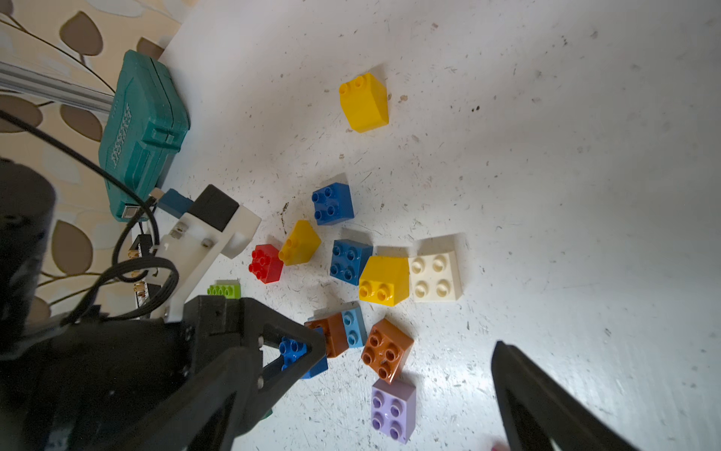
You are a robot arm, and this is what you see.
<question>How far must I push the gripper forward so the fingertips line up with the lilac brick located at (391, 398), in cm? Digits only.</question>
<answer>5.8</answer>
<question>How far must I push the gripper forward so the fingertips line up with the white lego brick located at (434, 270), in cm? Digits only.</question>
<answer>8.5</answer>
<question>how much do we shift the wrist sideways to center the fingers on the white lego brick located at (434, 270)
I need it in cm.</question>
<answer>4.7 to the right</answer>
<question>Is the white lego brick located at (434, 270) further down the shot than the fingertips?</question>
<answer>no</answer>
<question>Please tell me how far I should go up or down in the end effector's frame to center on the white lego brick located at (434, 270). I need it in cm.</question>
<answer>2.2 down</answer>
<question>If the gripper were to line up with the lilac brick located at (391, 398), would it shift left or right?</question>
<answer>right</answer>
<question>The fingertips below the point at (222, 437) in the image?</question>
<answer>no</answer>
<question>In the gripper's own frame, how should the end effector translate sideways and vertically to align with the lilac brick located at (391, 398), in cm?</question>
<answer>1.9 to the right, 11.8 down</answer>
